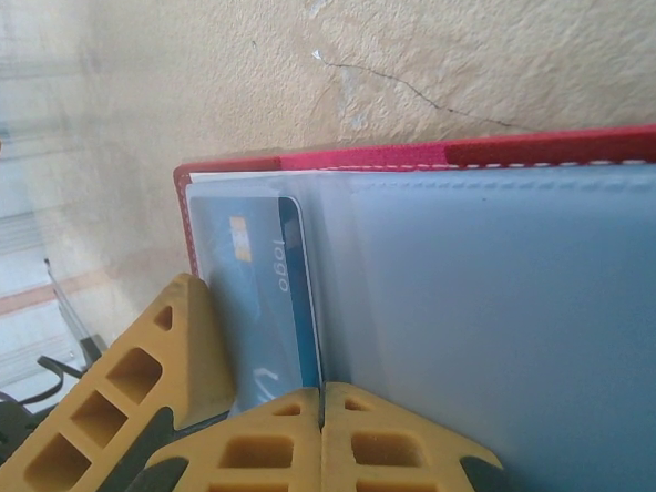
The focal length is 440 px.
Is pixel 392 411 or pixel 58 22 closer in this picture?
pixel 392 411

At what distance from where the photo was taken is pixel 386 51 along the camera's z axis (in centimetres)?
6.7

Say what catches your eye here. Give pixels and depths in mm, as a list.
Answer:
- blue credit card [262,308]: 104 mm

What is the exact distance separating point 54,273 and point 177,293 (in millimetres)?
535

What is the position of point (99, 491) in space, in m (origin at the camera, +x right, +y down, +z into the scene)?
(-0.047, 0.051, 0.088)

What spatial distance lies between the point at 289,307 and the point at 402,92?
1.98 inches

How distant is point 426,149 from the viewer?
6.6cm

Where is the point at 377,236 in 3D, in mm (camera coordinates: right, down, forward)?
(9, -2, 76)

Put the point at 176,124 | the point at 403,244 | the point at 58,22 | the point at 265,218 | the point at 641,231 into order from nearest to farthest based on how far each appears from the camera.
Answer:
1. the point at 641,231
2. the point at 403,244
3. the point at 265,218
4. the point at 176,124
5. the point at 58,22

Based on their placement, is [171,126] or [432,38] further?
[171,126]

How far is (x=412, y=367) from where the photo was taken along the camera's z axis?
7.7cm

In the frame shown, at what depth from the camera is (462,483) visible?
5.7 cm

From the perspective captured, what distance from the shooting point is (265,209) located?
0.309ft

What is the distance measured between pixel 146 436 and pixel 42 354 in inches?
26.68

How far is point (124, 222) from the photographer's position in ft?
0.703

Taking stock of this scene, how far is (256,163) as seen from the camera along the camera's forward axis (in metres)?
0.104

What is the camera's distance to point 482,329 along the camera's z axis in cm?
6.4

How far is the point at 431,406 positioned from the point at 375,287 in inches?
0.89
